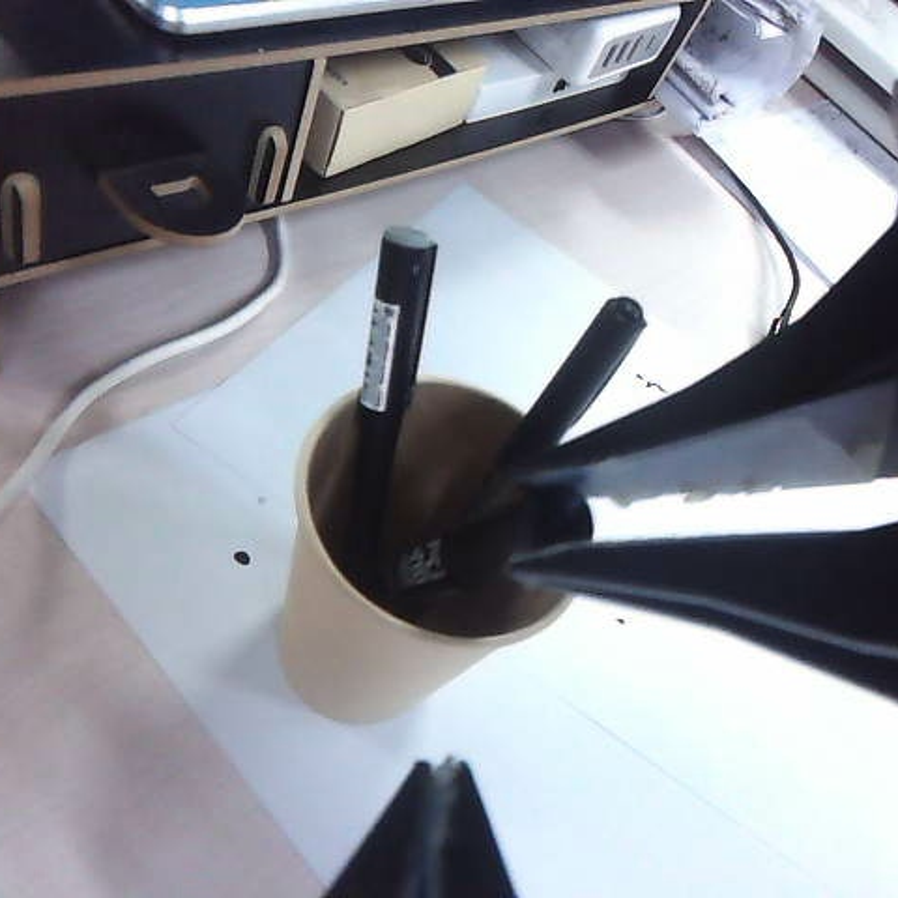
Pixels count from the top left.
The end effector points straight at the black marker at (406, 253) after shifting 2.0 centimeters to the left and 2.5 centimeters up.
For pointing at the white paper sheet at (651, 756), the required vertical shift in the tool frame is down.
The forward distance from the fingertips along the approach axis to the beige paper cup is 9.4 centimeters.
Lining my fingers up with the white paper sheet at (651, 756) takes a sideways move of 5.1 centimeters to the right.
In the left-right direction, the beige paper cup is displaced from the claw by 3.4 centimeters to the left.
